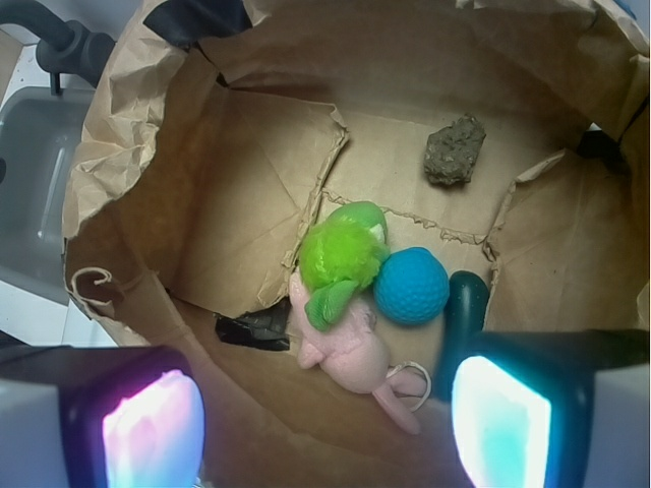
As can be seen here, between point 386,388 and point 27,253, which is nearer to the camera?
point 386,388

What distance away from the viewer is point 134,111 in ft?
0.445

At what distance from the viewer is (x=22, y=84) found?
0.314 metres

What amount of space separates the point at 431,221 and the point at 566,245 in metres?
0.080

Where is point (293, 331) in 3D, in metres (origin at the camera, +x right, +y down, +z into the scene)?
(-0.010, 0.052, 0.213)

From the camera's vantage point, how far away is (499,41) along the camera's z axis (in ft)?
0.511

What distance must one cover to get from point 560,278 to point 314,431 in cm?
16.7

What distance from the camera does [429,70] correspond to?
0.651 ft

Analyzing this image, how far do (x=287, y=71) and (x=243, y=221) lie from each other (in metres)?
0.104

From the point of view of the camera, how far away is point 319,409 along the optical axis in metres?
0.177

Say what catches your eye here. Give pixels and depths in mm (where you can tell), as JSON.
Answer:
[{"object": "lime-green plush", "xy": [340, 259], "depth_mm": 160}, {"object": "blue ball", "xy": [412, 288], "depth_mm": 170}, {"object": "pink bunny", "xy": [351, 351], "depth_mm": 175}, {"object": "torn paper bag", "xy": [245, 173], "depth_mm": 230}, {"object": "thin white ring", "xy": [412, 378]}]

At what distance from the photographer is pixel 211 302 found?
8.74 inches

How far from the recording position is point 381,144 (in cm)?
21.7

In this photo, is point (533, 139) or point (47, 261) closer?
point (533, 139)

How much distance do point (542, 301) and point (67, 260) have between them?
0.778 feet

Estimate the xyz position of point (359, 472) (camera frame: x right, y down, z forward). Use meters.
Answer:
(0.021, 0.094, 0.138)

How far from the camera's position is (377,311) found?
199mm

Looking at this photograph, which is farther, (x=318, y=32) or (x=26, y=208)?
(x=26, y=208)
